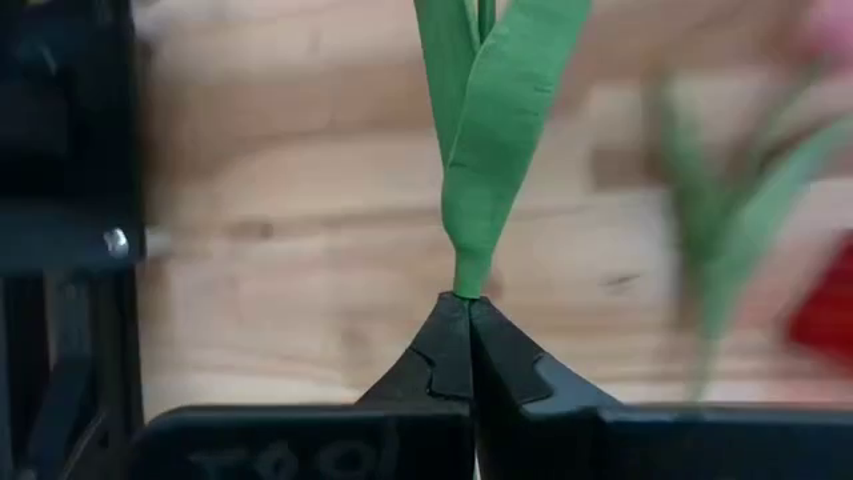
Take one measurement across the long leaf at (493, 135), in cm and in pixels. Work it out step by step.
Real span ≈ 1.8 cm
Edge pixels: (461, 123), (534, 152)
Span in the image = √((534 - 461)² + (152 - 123)²) = 79 px
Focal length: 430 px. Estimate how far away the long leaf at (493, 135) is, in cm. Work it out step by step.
Distance from the camera = focal length · real span / span in the image = 430 · 1.8 / 79 = 9.8 cm
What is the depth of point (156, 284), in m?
0.21
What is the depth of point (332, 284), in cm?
20.0
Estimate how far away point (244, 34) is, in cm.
20.5
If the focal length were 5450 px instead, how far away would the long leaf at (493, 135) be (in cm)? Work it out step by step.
Distance from the camera = focal length · real span / span in the image = 5450 · 1.8 / 79 = 124.2 cm
